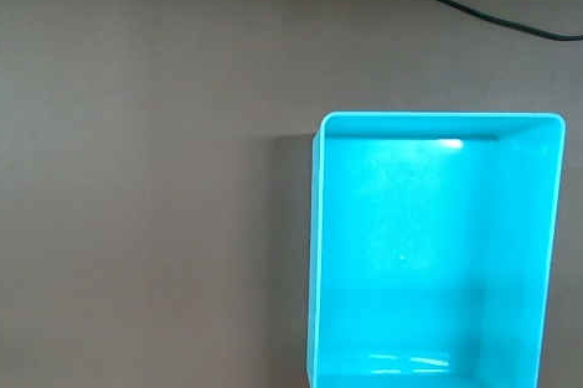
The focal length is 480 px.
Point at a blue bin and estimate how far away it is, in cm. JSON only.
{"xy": [434, 203], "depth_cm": 57.5}
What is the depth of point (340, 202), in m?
0.574
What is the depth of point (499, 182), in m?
0.565
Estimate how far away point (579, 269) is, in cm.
58.8
